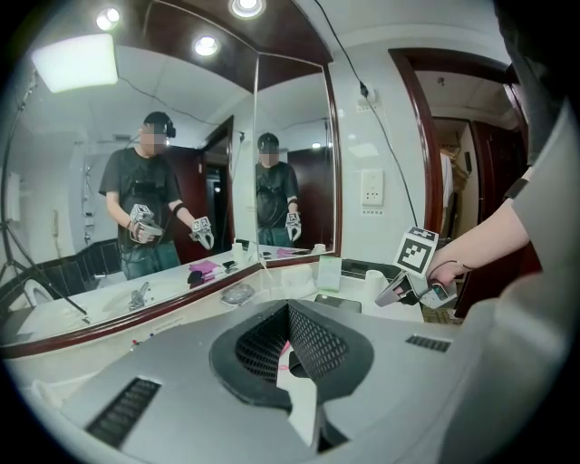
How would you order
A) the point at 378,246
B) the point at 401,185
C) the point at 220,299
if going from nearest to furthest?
the point at 220,299 < the point at 401,185 < the point at 378,246

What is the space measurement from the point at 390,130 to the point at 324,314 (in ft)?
2.299

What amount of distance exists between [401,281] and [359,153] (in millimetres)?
533

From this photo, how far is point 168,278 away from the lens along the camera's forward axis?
1.884 ft

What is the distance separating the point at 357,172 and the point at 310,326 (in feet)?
2.042

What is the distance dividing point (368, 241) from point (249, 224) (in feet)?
2.524

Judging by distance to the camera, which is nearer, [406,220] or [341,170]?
[406,220]

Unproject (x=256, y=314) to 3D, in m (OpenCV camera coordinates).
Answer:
(-0.020, 0.057, 0.083)

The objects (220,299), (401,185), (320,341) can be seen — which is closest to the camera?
(320,341)

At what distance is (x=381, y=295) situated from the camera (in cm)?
24.5

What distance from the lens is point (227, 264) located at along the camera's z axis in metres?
0.799

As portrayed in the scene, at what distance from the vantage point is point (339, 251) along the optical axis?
626mm

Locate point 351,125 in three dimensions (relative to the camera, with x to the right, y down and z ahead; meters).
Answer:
(0.291, -0.475, 0.500)

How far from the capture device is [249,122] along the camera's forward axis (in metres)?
0.833

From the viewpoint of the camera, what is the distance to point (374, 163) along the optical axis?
0.482 m

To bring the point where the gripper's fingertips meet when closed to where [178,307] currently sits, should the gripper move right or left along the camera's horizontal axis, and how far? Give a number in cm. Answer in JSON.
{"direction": "left", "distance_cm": 29.1}

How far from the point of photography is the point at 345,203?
1.917ft

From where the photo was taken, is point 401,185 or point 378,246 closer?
point 401,185

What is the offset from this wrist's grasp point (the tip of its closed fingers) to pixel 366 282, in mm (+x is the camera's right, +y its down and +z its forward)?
(290, 144, 343)

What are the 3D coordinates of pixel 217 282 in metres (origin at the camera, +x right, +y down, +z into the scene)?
(-0.214, 0.161, 0.377)

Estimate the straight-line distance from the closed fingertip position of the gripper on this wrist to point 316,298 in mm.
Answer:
427

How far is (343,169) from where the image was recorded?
1.847 feet

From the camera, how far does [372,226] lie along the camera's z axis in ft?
1.744

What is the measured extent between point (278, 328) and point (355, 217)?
0.587 m

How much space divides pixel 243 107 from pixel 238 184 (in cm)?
65.1

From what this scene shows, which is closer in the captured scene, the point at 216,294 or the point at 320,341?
the point at 320,341

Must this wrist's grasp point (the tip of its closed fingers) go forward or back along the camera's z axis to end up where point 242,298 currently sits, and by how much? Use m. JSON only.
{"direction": "forward", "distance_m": 0.266}
